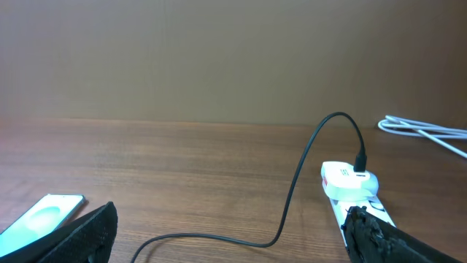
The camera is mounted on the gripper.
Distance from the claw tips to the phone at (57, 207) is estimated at 371 mm.
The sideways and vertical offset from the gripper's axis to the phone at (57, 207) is 260 mm to the left and 177 mm down.
